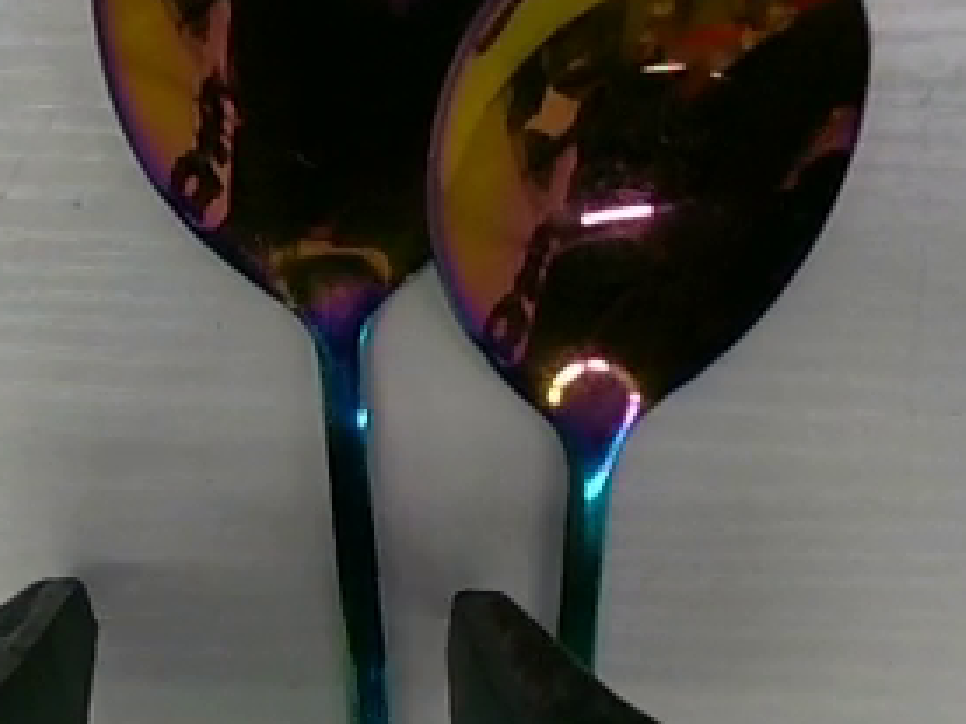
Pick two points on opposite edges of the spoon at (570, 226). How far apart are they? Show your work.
Real size ≈ 3.3 cm
Opposite edges: (435, 156), (754, 323)
Apparent size = √((754 - 435)² + (323 - 156)²) = 360 px
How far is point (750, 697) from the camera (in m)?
0.158
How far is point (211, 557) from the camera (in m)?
0.151
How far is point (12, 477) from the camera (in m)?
0.148
